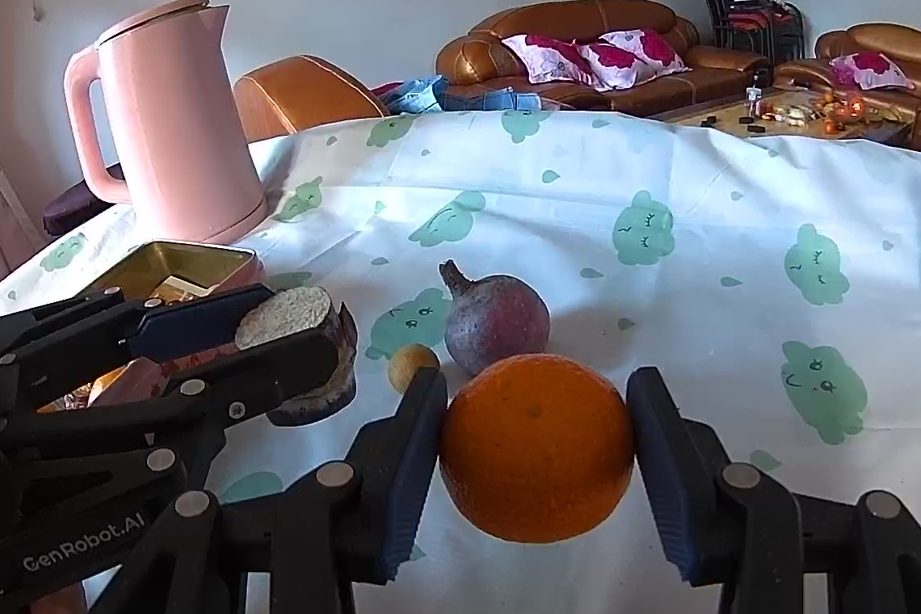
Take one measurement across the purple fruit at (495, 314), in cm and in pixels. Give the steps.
Actual size ≈ 4.6 cm
Opposite edges: (447, 319), (548, 310)
Size in pixels = sqrt((548 - 447)^2 + (319 - 310)^2) = 101 px
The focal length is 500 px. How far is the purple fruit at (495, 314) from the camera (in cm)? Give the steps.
Depth = focal length * actual size / size in pixels = 500 * 4.6 / 101 = 22.8 cm
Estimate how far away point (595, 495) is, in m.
0.095
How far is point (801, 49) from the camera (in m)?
3.520
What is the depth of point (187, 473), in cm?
8.0
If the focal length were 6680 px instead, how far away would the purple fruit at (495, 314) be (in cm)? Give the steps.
Depth = focal length * actual size / size in pixels = 6680 * 4.6 / 101 = 304.2 cm
